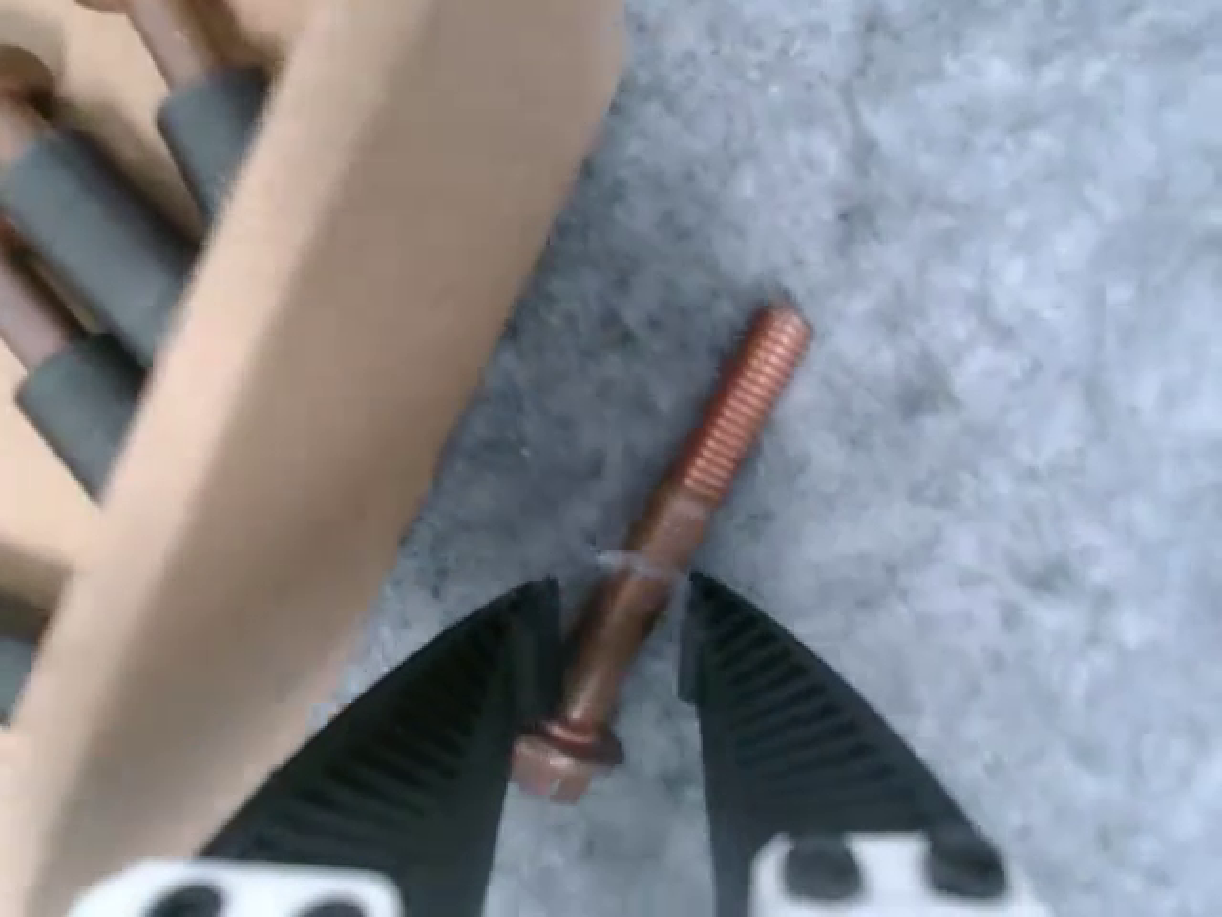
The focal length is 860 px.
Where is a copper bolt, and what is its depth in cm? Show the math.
Pixel: (673, 499)
Endpoints: (547, 794), (786, 303)
Span in pixels = √((786 - 547)² + (794 - 303)²) = 546 px
Actual span ≈ 7.5 cm
Distance = focal length × actual span / span in pixels = 860 × 7.5 / 546 = 11.8 cm
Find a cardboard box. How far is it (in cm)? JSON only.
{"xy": [325, 440], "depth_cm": 8.4}
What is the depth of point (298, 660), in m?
0.11
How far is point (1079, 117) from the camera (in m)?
0.12
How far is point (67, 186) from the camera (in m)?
0.12
